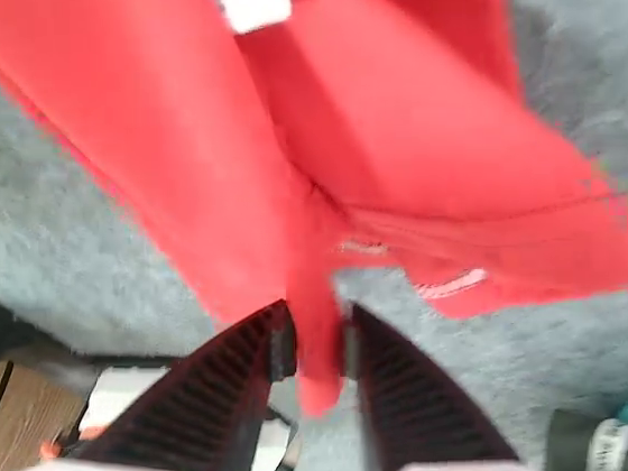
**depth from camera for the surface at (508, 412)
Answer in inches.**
8.8

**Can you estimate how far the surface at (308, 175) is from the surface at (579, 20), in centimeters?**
7.6

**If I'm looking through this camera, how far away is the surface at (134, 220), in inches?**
7.2

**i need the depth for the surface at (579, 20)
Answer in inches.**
4.5

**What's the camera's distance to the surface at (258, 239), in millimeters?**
167

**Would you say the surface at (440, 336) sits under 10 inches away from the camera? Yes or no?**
Yes.

